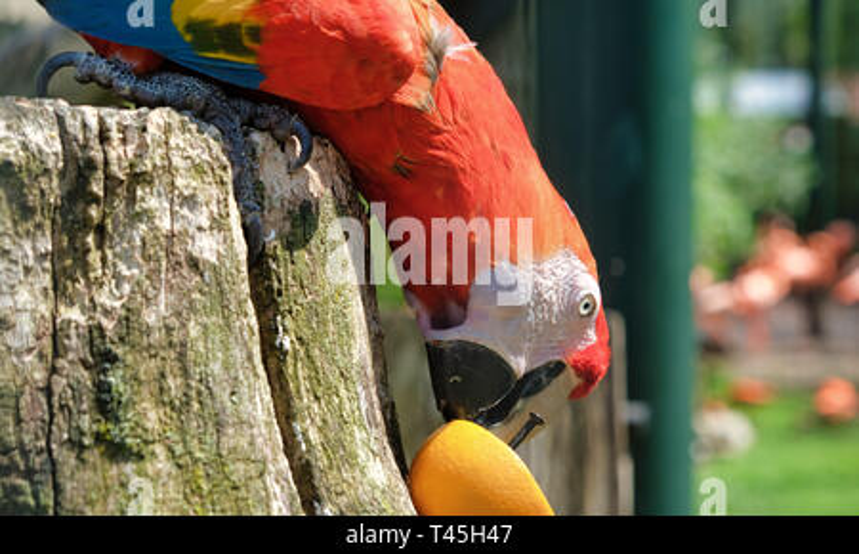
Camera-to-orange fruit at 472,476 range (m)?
roughly 0.756 m
